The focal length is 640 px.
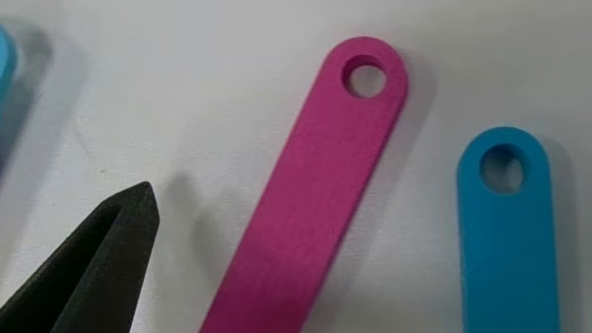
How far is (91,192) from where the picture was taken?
0.142 m

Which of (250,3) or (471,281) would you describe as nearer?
(471,281)

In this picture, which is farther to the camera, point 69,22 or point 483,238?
point 69,22

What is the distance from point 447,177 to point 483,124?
0.014m

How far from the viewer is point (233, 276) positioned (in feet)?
0.429

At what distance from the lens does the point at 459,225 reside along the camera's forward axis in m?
0.127

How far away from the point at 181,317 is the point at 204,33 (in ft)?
0.202

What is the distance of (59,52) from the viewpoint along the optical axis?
0.489ft

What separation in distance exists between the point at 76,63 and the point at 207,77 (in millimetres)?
30

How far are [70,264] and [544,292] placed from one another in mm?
86

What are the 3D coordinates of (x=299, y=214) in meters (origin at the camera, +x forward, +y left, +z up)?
(0.129, -0.001, -0.010)

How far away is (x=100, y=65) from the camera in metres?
0.147

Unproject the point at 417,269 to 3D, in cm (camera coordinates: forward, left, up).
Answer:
(13.0, -2.5, -2.1)

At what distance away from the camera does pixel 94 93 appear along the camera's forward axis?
14.6cm

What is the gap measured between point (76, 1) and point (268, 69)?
46 millimetres

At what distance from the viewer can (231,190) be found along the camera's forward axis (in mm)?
138

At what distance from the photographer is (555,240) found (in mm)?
121

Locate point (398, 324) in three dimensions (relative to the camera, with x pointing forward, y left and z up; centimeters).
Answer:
(12.8, -2.1, -3.3)

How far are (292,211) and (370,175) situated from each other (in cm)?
1.8

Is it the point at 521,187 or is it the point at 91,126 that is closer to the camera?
the point at 521,187

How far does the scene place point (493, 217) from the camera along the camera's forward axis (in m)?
0.123
